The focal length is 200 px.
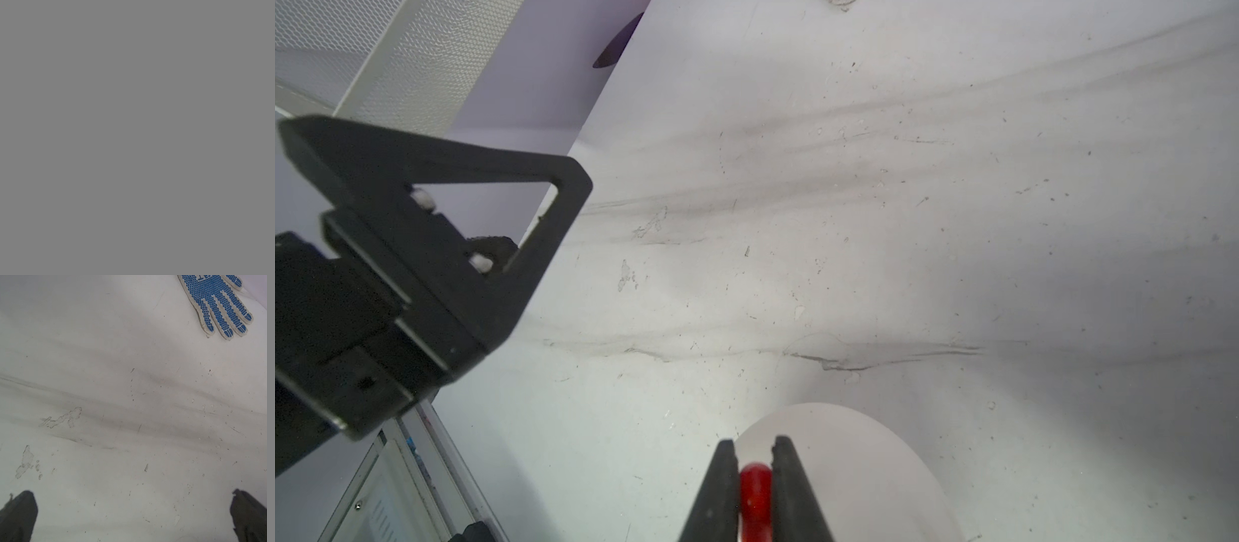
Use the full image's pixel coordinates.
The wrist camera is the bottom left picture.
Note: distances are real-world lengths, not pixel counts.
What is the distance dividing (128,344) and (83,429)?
12.5 cm

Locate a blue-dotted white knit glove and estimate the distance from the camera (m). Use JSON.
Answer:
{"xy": [208, 282], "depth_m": 0.350}

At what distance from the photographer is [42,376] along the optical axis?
0.229m

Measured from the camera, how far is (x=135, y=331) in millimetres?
282

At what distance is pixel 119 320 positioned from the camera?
27.7 centimetres

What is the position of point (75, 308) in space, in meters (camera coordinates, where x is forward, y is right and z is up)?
(0.260, -0.079, 0.127)

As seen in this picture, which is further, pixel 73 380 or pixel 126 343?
pixel 126 343

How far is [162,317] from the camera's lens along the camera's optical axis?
0.304m

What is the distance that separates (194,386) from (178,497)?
14.3cm

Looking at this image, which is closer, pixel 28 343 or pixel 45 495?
pixel 45 495

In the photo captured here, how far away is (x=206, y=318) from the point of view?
32.6 centimetres

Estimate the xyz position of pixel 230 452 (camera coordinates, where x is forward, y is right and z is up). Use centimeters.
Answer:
(28.9, 13.9, -5.8)

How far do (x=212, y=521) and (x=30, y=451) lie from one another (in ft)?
0.748

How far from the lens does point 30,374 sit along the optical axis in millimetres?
225

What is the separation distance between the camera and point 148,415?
26.1cm

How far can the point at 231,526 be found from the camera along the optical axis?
0.264 m

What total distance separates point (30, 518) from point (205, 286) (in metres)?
0.401

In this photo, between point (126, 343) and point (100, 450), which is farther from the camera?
point (126, 343)
